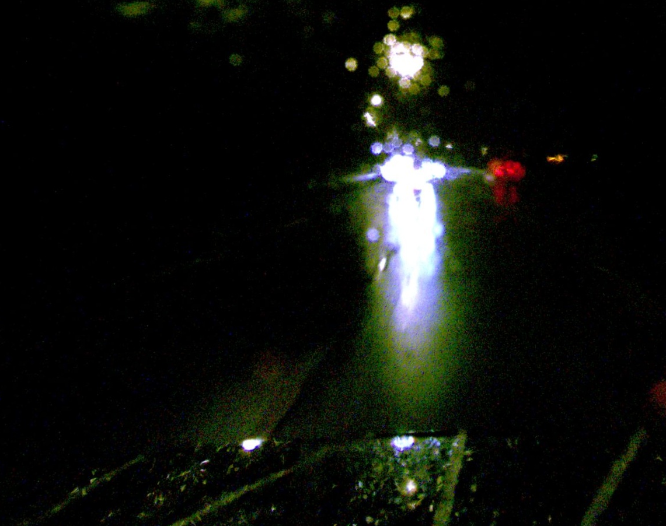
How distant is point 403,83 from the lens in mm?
29014

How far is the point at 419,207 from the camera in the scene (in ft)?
65.0

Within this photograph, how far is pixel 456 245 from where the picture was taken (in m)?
10.4

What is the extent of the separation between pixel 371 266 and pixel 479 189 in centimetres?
2196

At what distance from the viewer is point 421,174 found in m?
38.4

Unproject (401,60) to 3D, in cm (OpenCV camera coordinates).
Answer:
(450, -1348, 3445)

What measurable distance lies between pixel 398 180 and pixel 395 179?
519 mm

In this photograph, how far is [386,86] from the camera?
3023 centimetres

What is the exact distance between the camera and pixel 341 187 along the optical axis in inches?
1264

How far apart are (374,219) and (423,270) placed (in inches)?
317

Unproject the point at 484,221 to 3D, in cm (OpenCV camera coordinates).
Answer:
(421, -103, 1441)

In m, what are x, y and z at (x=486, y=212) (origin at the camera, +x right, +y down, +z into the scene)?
(4.91, -1.47, 16.57)

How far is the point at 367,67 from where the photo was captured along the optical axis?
1380 inches

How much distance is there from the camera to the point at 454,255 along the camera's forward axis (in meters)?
9.48

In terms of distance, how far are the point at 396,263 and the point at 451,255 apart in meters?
1.05

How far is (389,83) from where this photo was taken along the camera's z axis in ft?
95.7
